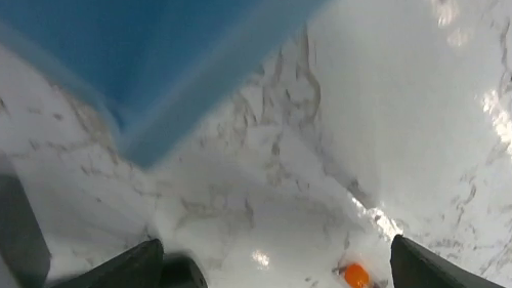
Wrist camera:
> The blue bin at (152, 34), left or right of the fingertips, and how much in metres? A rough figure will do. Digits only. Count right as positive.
-0.03
